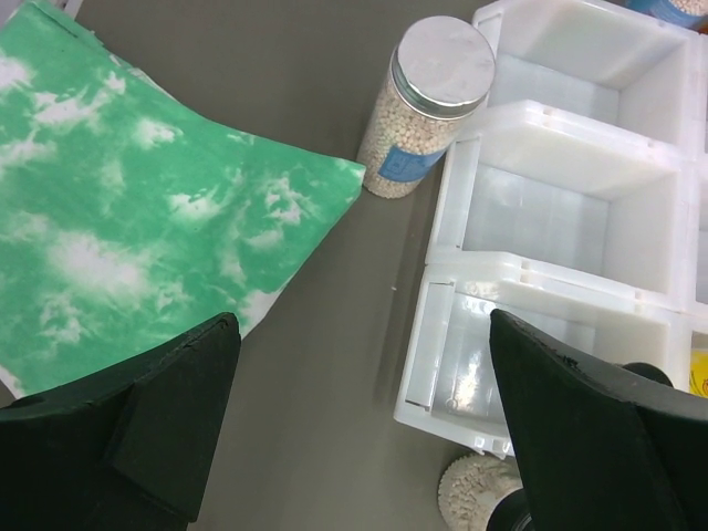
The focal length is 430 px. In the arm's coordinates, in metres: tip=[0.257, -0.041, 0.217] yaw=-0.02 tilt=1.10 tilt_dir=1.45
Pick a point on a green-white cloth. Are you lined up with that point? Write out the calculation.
Green-white cloth: at (153, 218)
Going straight down, the gripper lands at: (318, 346)
Offset right in the image ≈ -0.124 m
Offset up in the image ≈ 0.090 m
Image right, in the arm's axes = (cos(yaw), sin(yaw)) = (cos(-0.02), sin(-0.02)) = (1.000, -0.020)
Image up, in the arm's axes = (-sin(yaw), cos(yaw)) = (0.020, 1.000)
Move = offset right × image right + offset up × image up = -0.124 × (1.000, -0.020) + 0.090 × (0.020, 1.000) = (-0.122, 0.092) m
New position = tip + move = (0.257, -0.041) + (-0.122, 0.092) = (0.135, 0.051) m
Length of the move = √((-0.122)² + 0.092²) = 0.153 m
Lined up (within 0.02 m)? 0.153 ≥ 0.02, so no
